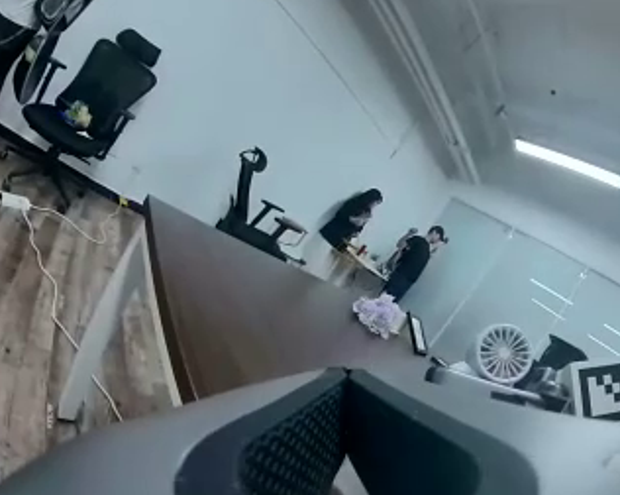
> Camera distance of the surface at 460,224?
Around 392 cm.
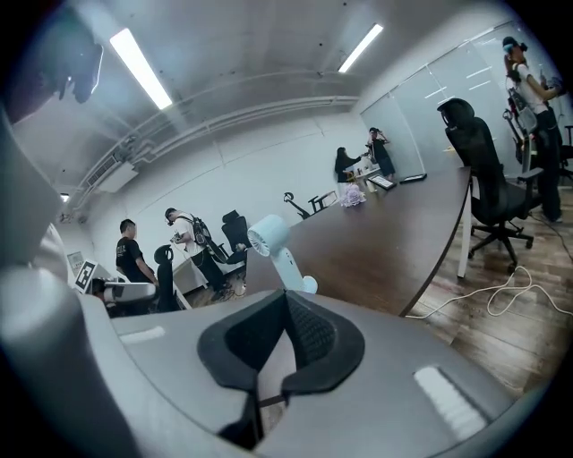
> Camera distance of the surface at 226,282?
Around 217 cm.
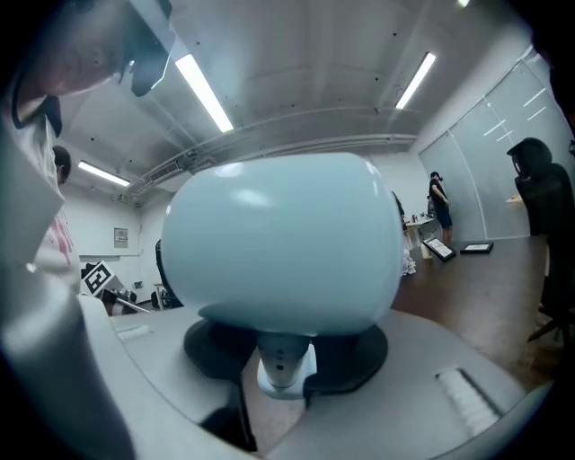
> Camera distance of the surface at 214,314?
Around 6 cm.
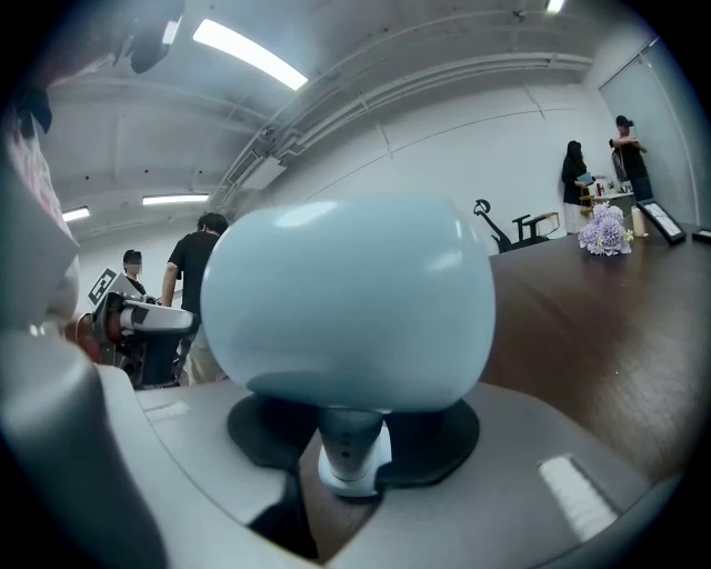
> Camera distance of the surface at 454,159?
Around 177 cm.
